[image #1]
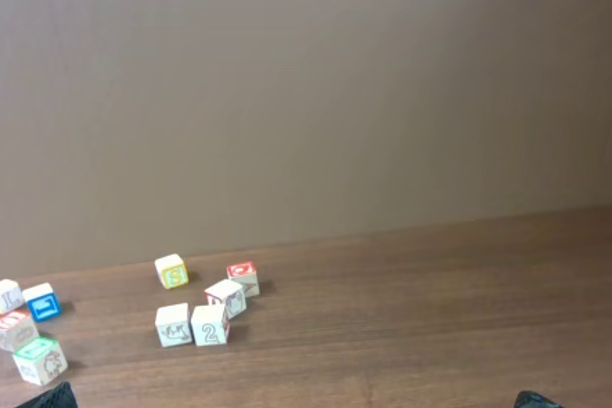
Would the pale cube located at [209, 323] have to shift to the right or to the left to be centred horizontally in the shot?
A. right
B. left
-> A. right
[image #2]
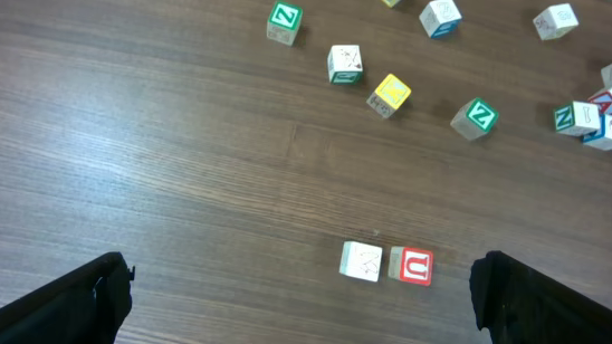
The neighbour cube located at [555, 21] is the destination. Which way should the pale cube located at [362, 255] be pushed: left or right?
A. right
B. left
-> A. right
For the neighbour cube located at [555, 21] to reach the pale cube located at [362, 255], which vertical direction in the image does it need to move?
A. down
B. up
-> A. down
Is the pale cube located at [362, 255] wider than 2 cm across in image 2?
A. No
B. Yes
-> B. Yes
